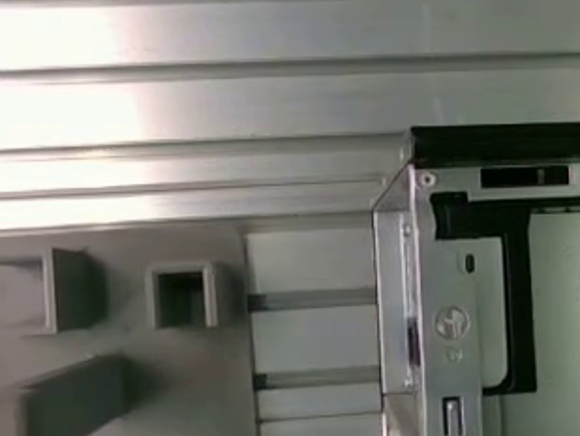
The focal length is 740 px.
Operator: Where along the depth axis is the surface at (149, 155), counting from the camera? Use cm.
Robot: The surface at (149, 155) sits 39.0 centimeters from the camera.
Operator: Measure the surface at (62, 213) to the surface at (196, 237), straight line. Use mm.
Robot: From the surface at (62, 213) to the surface at (196, 237) it is 68 millimeters.
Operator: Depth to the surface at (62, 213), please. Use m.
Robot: The camera sees the surface at (62, 213) at a depth of 0.390 meters.
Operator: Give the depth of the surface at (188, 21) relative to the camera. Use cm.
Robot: The estimated depth of the surface at (188, 21) from the camera is 39.5 centimeters.
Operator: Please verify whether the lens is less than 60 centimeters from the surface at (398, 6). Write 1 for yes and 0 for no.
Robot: 1
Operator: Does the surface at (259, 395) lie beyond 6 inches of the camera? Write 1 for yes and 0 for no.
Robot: 1
